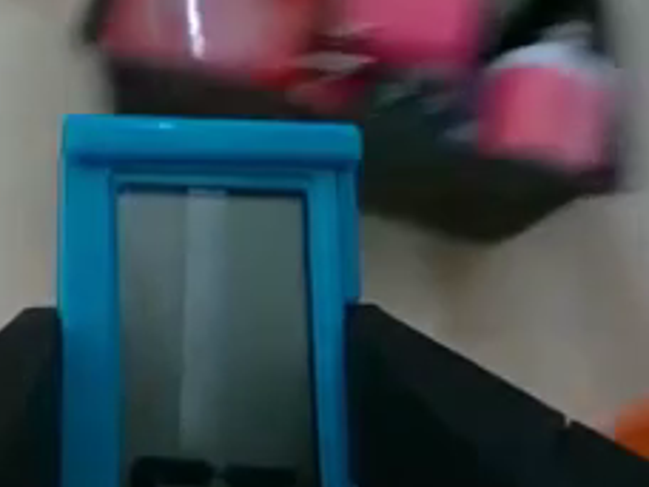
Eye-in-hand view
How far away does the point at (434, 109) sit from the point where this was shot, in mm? about 268 millimetres
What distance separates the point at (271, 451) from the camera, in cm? about 10.0 centimetres
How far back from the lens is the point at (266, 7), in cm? about 26.4 centimetres
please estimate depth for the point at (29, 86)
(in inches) about 11.8 inches
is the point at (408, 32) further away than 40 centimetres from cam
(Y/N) N
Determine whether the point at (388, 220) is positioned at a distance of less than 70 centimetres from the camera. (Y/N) Y
